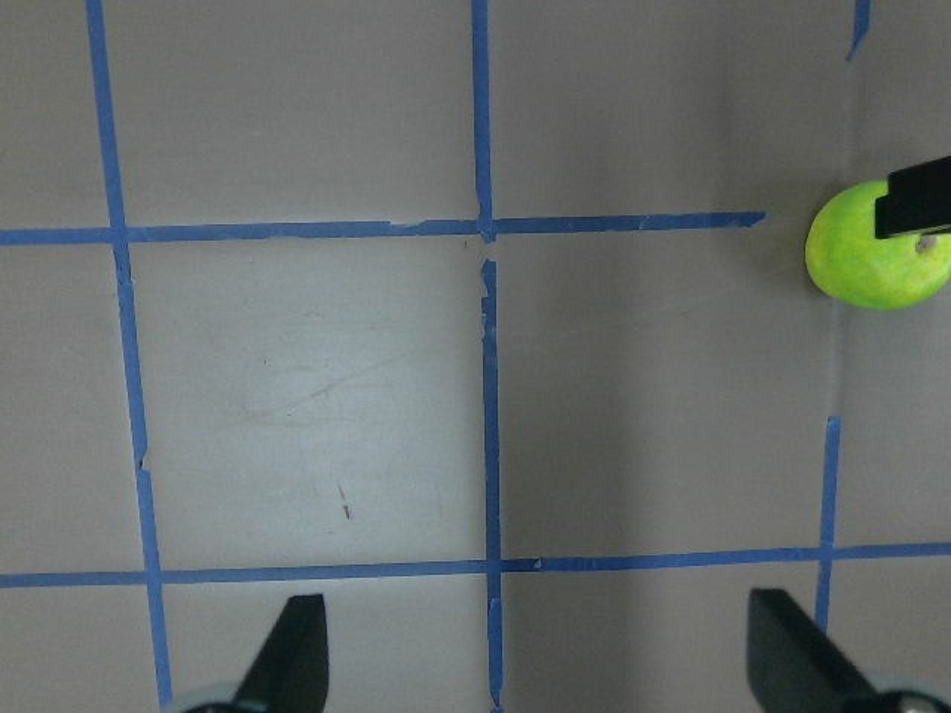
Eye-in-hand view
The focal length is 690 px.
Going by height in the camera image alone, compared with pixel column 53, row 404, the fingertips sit lower.
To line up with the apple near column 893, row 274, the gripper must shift right.
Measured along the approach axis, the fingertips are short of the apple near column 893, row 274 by 0.25 m.
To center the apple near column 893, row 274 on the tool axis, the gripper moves 0.23 m right and 0.08 m up.
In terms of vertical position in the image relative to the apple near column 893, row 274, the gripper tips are further down.
